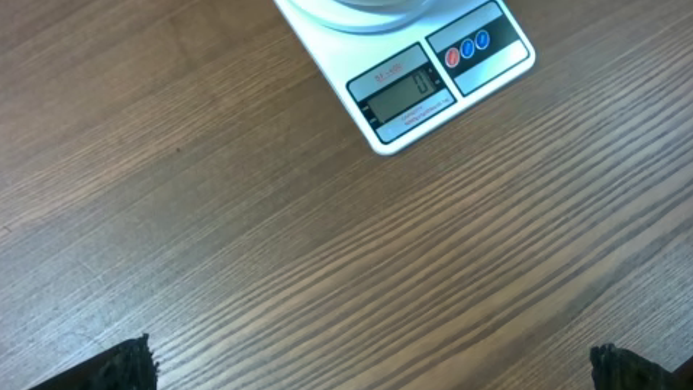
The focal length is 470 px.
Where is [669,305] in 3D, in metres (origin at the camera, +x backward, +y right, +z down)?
(-0.337, 0.246, 0.084)

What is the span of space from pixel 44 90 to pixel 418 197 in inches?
11.66

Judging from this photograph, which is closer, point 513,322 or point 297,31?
point 513,322

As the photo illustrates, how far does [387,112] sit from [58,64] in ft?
0.844

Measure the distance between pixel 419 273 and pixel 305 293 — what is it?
0.278 feet

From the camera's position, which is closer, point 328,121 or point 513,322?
point 513,322

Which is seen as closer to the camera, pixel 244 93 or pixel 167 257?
pixel 167 257

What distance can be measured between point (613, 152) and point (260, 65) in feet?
0.953

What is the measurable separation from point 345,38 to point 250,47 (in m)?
0.080

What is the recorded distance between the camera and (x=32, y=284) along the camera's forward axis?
1.134 ft

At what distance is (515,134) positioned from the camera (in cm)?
36.5

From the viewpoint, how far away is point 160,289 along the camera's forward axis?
1.129 feet

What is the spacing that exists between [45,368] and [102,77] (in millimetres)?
215

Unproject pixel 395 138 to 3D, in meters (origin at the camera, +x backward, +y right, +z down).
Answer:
(-0.347, 0.036, -0.042)

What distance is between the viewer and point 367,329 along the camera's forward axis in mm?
337

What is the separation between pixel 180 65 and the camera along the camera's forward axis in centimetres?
37.8

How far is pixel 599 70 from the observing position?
0.375 meters

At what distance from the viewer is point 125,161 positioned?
0.363 m

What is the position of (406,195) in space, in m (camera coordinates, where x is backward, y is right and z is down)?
(-0.356, 0.046, 0.000)

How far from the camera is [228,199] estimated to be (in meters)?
0.357

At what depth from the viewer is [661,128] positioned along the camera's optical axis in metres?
0.365
